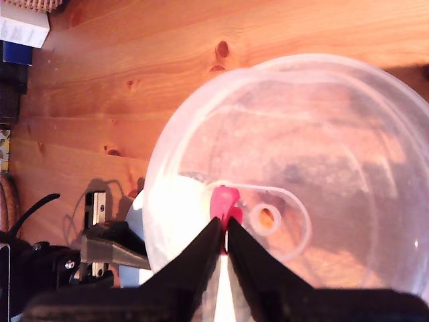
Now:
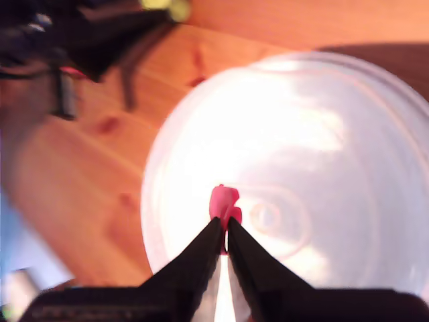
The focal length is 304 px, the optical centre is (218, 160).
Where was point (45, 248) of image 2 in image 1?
out of view
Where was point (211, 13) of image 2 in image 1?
[134, 147]
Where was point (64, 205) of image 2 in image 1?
hidden
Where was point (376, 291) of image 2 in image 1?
on the gripper
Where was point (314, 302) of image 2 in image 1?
on the gripper
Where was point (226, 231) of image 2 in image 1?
on the gripper
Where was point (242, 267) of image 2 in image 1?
on the gripper
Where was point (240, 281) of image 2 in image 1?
on the gripper
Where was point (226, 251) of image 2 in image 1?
on the gripper
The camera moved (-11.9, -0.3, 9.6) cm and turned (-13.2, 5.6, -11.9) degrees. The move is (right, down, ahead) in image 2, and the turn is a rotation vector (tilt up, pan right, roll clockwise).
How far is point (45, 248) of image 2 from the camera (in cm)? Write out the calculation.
Same point in image 1: out of view, so can't triangulate
Depth: about 42.8 cm
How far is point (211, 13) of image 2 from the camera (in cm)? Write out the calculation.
Same point in image 1: (134, 147)
Lens distortion: small
Corrected for the turn = (134, 147) rotated by (13.2, -5.6, 11.9) degrees = (109, 52)
Parallax in x = 109 - 211 = -102 px
Pixels from centre = 109 - 218 = -109 px
Depth = (focal length * move right - pixels from centre * move ahead) / parallax = (304 * (-11.9) - (-109) * 9.6) / (-102) = (-3617.6 - (-1046.4)) / (-102) = -2571.2 / (-102) = 25.2 cm
